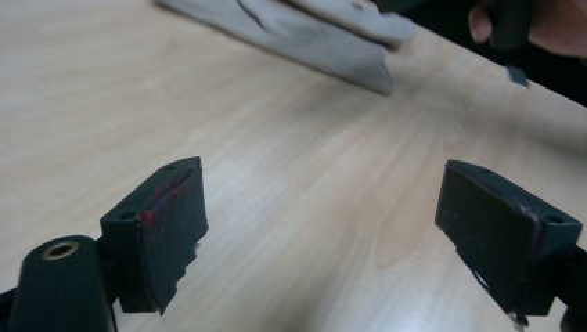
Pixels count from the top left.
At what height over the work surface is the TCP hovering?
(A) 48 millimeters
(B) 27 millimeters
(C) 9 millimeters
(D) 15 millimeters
A
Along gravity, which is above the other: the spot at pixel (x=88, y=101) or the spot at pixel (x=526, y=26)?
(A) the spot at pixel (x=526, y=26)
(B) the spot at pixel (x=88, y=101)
A
